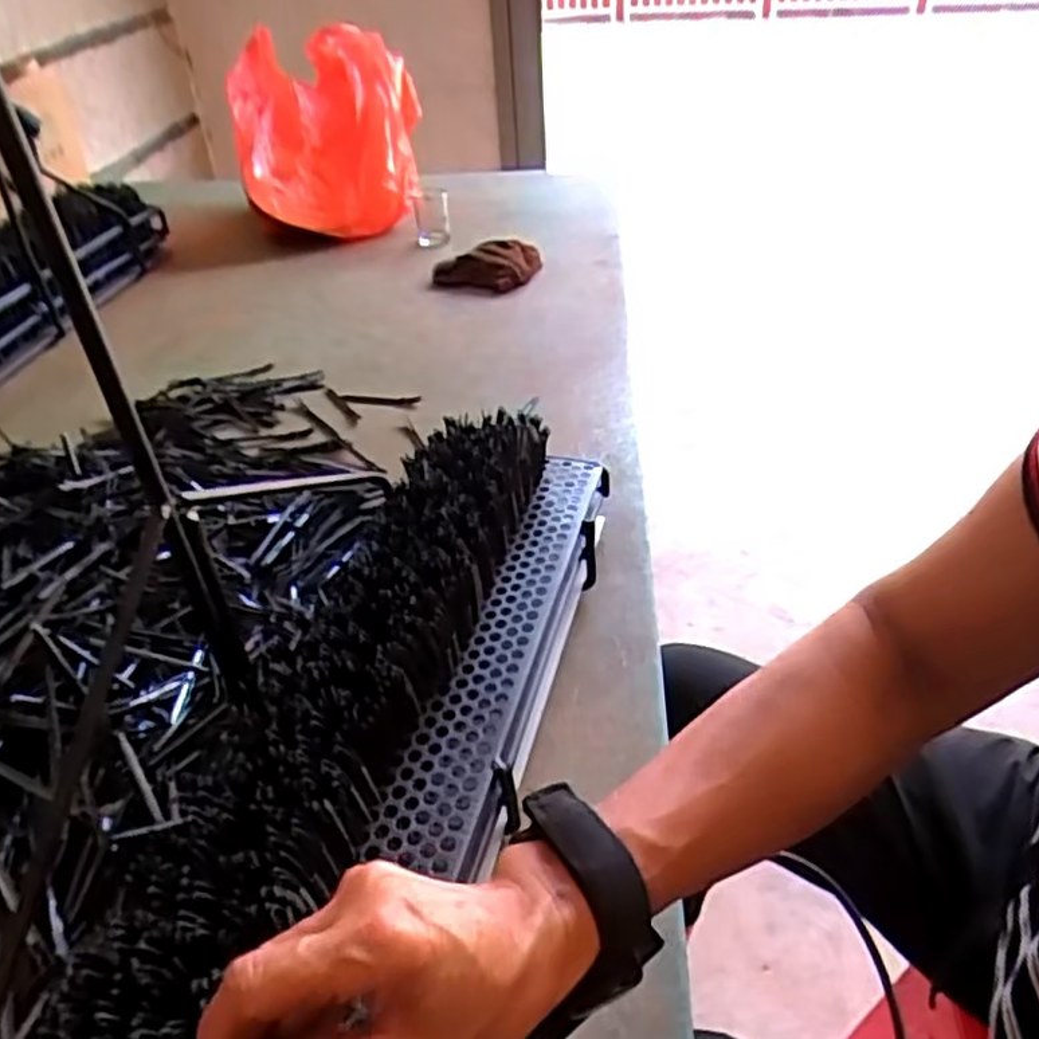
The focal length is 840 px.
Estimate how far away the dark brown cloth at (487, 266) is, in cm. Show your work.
Edges: (434, 266), (542, 266)
Real size ≈ 14.7 cm
Size in pixels = 542 - 434 = 108 px
Distance = focal length * real size / size in pixels = 840 * 14.7 / 108 = 114.3 cm
